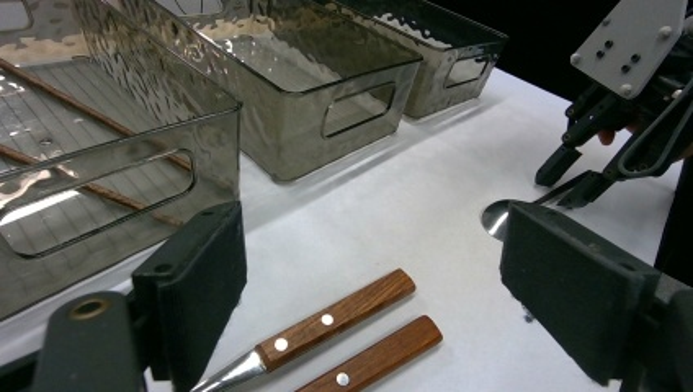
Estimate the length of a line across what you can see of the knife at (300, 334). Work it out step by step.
Physical size ≈ 1.2 cm
Edge pixels: (296, 325), (308, 348)
Size in the image = √((308 − 296)² + (348 − 325)²) = 26 px
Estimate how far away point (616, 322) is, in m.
0.064
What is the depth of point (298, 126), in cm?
23.6
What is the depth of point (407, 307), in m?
0.208
